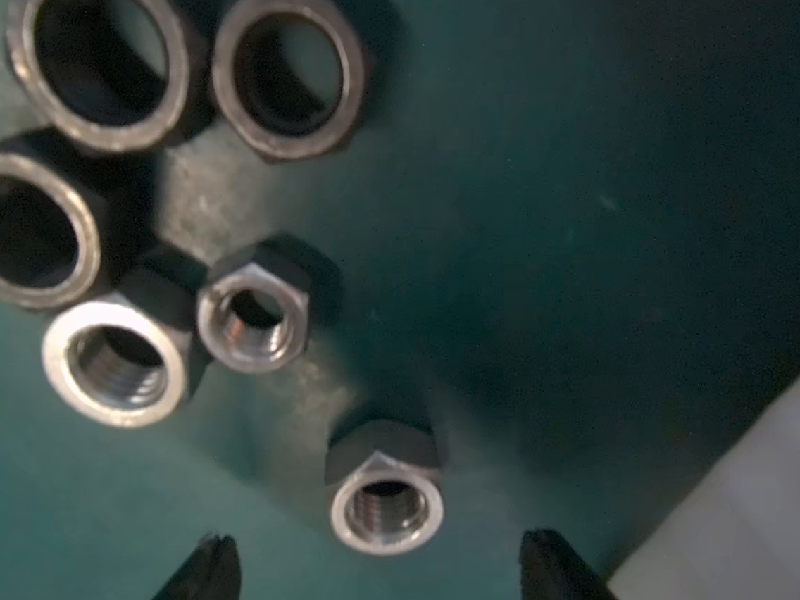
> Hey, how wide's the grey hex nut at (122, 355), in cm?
Around 2.6cm
